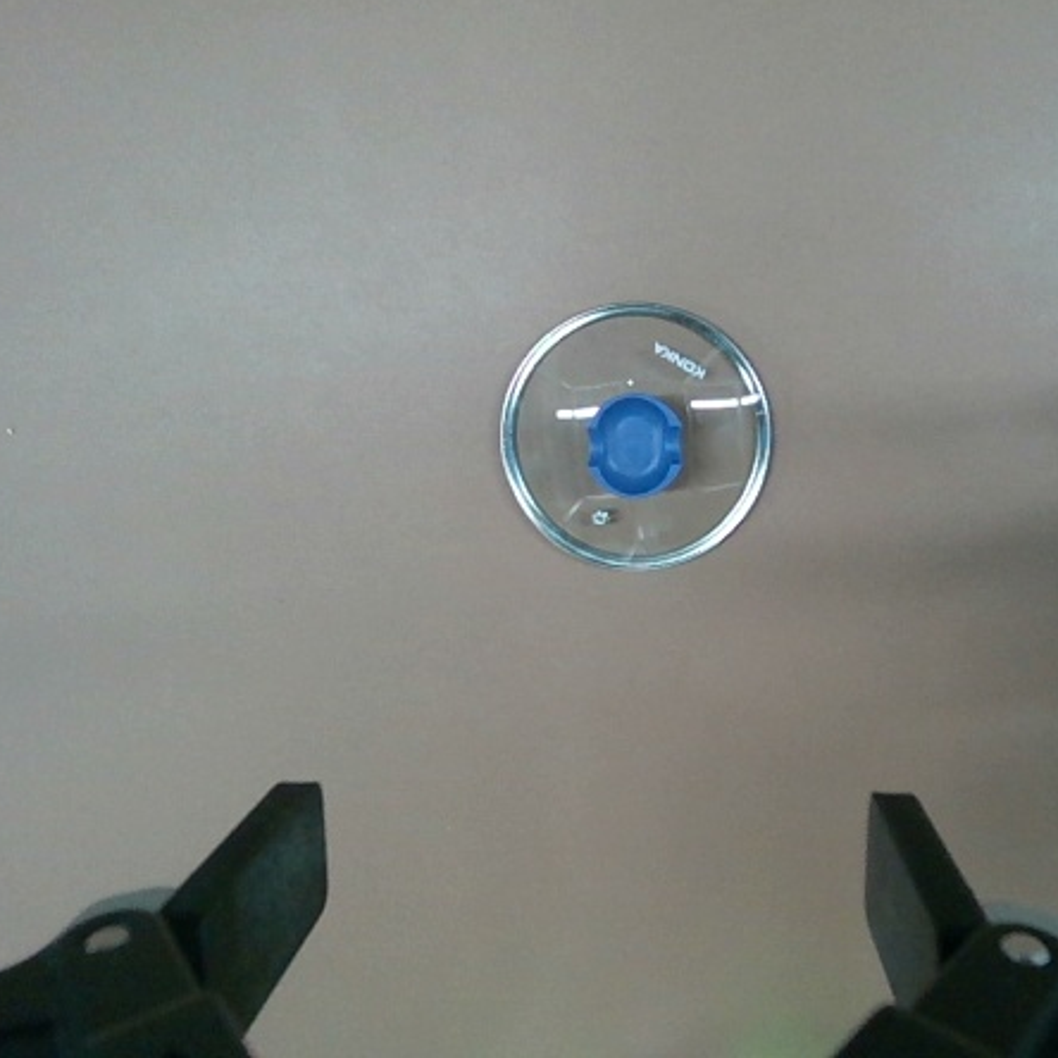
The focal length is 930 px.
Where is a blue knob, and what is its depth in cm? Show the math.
Pixel: (635, 432)
Edge pixels: (636, 394), (636, 496)
Size in pixels = 496 − 394 = 102 px
True size ≈ 6.0 cm
Distance from the camera = focal length × true size / size in pixels = 930 × 6.0 / 102 = 54.7 cm
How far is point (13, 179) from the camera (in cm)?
57.4
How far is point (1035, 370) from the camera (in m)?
0.59
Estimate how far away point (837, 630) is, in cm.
62.1
